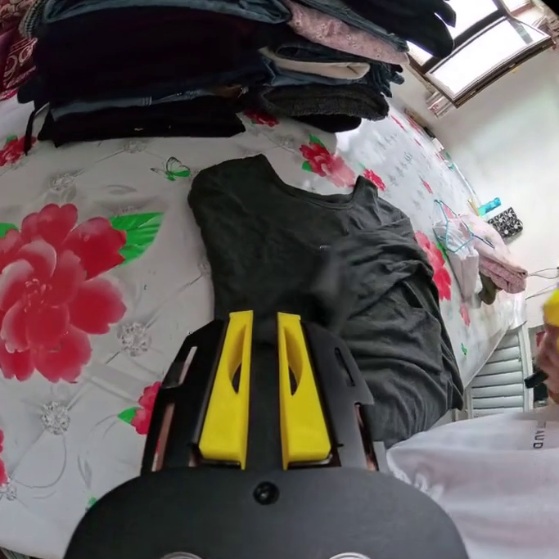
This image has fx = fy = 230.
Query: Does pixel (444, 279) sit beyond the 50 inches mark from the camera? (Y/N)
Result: N
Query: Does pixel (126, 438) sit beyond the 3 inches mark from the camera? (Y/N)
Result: Y
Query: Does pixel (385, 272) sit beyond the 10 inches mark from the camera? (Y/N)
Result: Y
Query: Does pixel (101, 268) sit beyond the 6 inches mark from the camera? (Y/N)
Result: Y
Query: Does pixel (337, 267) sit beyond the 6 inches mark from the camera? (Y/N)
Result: Y
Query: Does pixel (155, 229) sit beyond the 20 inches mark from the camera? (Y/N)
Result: N
